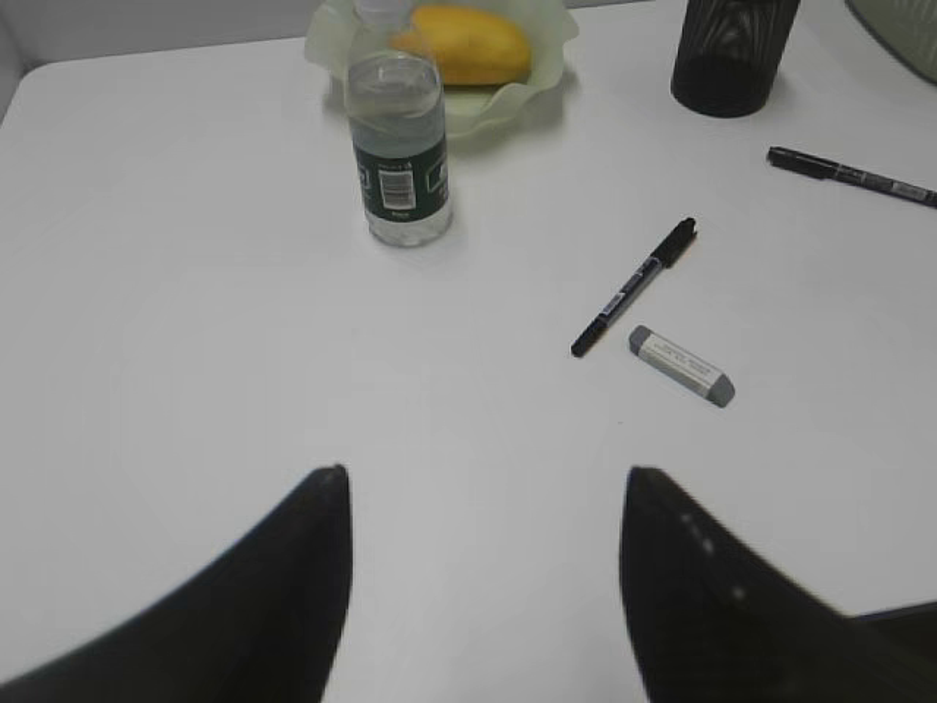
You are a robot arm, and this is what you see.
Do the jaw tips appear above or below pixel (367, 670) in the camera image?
above

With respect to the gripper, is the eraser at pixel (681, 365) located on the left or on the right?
right

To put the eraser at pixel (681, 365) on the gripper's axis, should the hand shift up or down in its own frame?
down

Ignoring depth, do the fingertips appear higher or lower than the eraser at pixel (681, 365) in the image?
lower

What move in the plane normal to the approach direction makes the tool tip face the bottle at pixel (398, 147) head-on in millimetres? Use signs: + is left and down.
46, -17

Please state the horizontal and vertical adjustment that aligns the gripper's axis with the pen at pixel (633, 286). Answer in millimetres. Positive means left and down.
-99, 69

